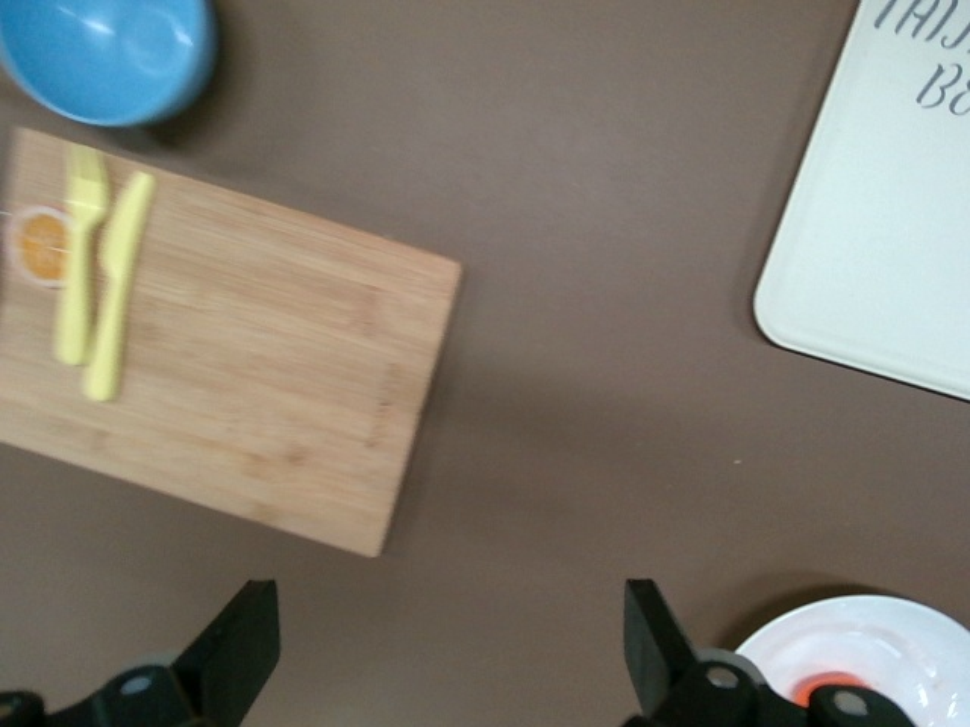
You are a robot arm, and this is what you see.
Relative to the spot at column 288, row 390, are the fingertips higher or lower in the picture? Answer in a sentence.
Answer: In the picture, the fingertips appear lower than the spot at column 288, row 390.
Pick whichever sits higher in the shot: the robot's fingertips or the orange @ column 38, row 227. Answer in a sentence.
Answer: The orange @ column 38, row 227 is higher in the shot.
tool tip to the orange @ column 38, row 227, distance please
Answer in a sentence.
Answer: The orange @ column 38, row 227 lies roughly 17.3 inches from the fingertips.
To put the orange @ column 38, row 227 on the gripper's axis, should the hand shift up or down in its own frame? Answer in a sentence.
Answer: To aim directly at the orange @ column 38, row 227, the end effector must shift, in its own frame, up.
